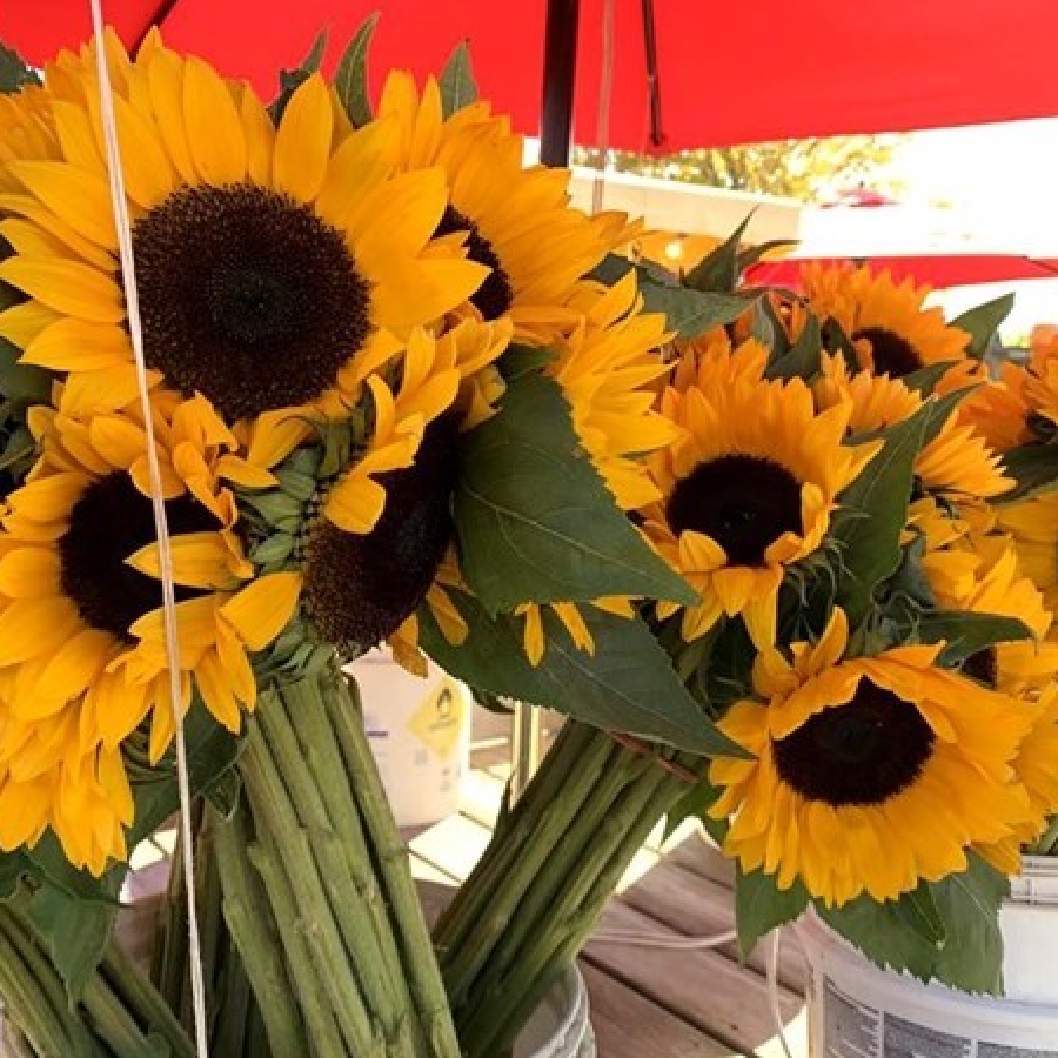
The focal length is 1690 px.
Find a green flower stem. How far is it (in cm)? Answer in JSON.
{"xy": [339, 861], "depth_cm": 63.0}
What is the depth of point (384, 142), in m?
0.534
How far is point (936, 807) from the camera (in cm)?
68.1
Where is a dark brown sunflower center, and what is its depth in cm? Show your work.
Position in the image: (384, 553)
Endpoints: (327, 640), (457, 422)
Apparent size = √((457 − 327)² + (640 − 422)²) = 254 px
True size ≈ 8.0 cm
Depth = focal length × true size / apparent size = 1690 × 8.0 / 254 = 53.2 cm
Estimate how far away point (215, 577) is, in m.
0.510
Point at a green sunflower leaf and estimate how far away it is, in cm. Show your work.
Position in the image: (579, 675)
Endpoints: (419, 624), (741, 751)
Apparent size = √((741 − 419)² + (751 − 624)²) = 346 px
True size ≈ 11.7 cm
Depth = focal length × true size / apparent size = 1690 × 11.7 / 346 = 57.1 cm
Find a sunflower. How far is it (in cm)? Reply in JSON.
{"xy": [224, 238], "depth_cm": 53.8}
